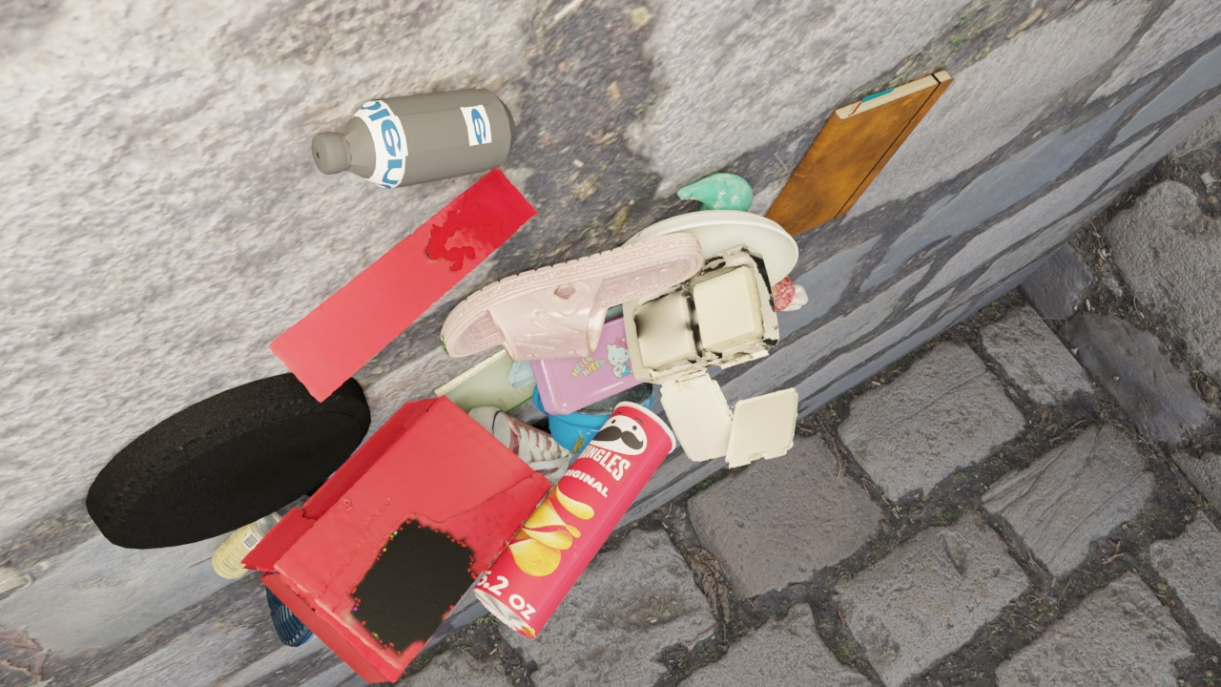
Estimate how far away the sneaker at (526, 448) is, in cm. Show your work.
Edges: (476, 407), (560, 477)
Physical span across the line of sight ≈ 12.4 cm
Span in pixels = sqrt((560 - 476)^2 + (477 - 407)^2) = 109 px
Focal length ≈ 880 px
Depth = focal length * physical span / span in pixels = 880 * 12.4 / 109 = 100.1 cm
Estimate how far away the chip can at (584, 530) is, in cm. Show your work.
Edges: (656, 414), (499, 621)
Physical span across the line of sight ≈ 23.5 cm
Span in pixels = sqrt((656 - 499)^2 + (621 - 414)^2) = 260 px
Depth = focal length * physical span / span in pixels = 880 * 23.5 / 260 = 79.5 cm
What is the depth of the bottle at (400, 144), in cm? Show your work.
Edges: (312, 150), (514, 127)
Physical span across the line of sight ≈ 10.9 cm
Span in pixels = sqrt((514 - 312)^2 + (150 - 127)^2) = 203 px
Depth = focal length * physical span / span in pixels = 880 * 10.9 / 203 = 47.3 cm
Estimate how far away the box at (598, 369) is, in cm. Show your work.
Edges: (534, 395), (629, 353)
Physical span across the line of sight ≈ 10.8 cm
Span in pixels = sqrt((629 - 534)^2 + (395 - 353)^2) = 104 px
Depth = focal length * physical span / span in pixels = 880 * 10.8 / 104 = 91.4 cm
